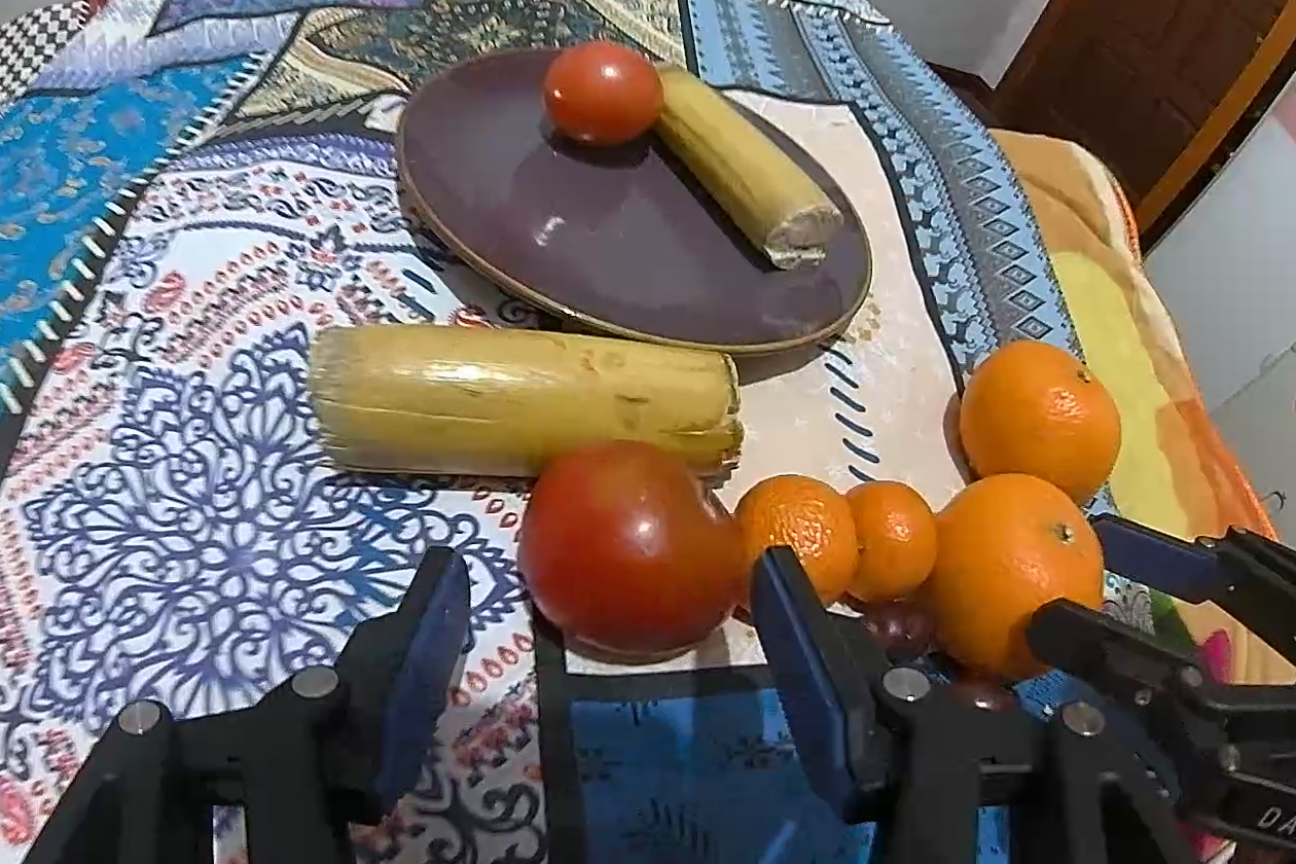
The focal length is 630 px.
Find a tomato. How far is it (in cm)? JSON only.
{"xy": [628, 549], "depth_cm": 12.0}
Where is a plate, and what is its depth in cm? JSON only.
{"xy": [613, 241], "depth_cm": 22.4}
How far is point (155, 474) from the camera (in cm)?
13.7
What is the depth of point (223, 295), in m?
0.171
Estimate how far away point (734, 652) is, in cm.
14.6
